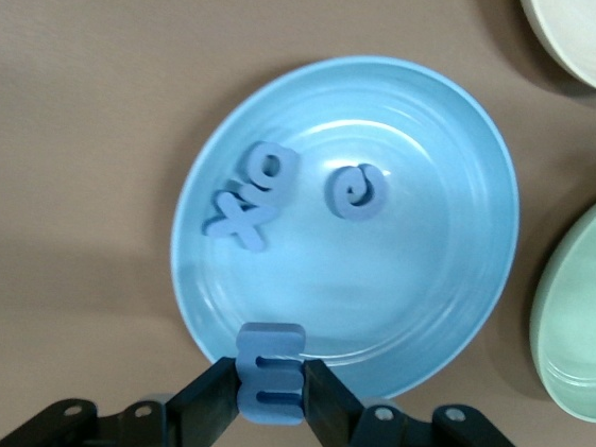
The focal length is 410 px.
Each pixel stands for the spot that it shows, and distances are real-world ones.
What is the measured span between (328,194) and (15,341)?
0.597ft

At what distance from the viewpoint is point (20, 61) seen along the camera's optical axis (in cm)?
18.2

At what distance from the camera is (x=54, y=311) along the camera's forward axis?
21.3cm

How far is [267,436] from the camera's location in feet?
0.877

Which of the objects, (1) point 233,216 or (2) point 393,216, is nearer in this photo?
(1) point 233,216

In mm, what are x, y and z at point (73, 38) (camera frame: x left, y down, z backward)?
(101, -83, -185)

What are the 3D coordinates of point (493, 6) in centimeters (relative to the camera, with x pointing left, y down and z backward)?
(-10.9, -12.1, -23.1)

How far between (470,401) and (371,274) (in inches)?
5.67

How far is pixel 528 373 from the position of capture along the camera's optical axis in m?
0.312

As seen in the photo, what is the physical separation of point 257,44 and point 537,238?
0.222 metres

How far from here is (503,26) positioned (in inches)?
9.25

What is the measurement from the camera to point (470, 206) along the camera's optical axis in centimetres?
24.7

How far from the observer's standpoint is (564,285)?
0.944ft

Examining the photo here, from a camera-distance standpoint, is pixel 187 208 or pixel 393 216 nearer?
pixel 187 208

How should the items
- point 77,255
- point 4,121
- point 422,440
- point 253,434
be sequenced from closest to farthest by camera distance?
point 422,440 < point 4,121 < point 77,255 < point 253,434

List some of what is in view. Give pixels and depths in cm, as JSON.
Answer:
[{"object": "blue plate", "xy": [432, 238], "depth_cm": 25.2}]

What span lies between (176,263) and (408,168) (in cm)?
13.8

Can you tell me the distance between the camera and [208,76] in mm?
203
